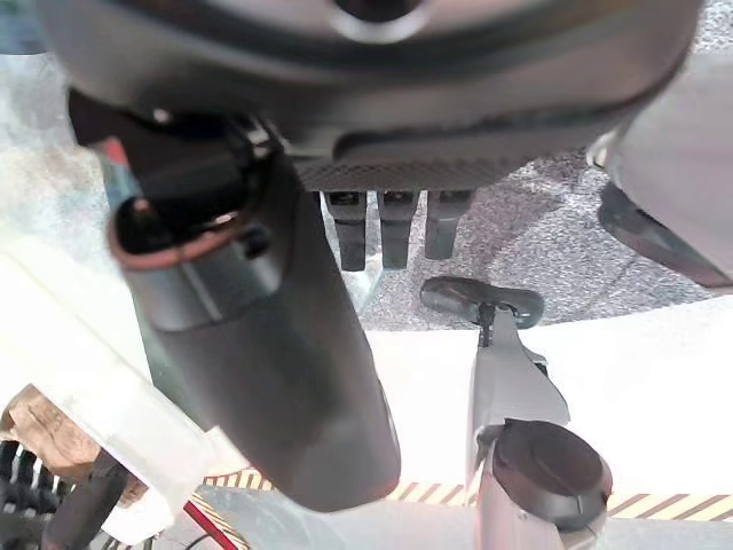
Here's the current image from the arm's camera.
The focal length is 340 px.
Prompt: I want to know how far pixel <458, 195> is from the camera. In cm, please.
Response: 11.5 cm

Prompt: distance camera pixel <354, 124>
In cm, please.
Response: 5.2 cm

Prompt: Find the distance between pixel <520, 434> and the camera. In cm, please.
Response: 28.9 cm

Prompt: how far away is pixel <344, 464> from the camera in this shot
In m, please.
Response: 0.083 m

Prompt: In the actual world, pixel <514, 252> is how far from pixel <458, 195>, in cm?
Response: 52.3 cm

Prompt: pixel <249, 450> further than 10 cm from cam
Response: No

